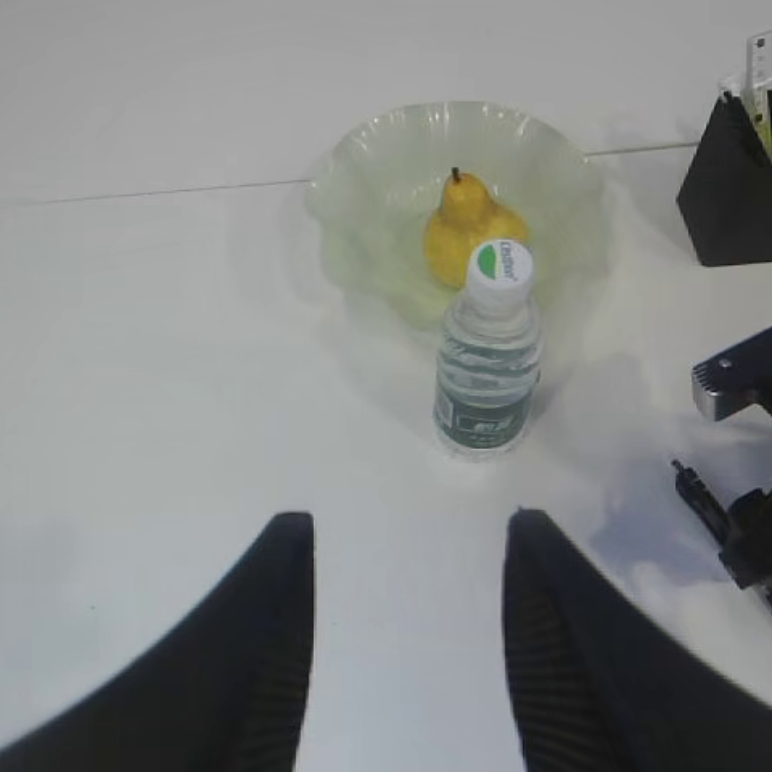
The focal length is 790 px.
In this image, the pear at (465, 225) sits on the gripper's right.
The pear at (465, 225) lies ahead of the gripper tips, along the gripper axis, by 433 mm.
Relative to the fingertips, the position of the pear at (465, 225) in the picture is higher.
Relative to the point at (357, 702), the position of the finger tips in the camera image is higher.
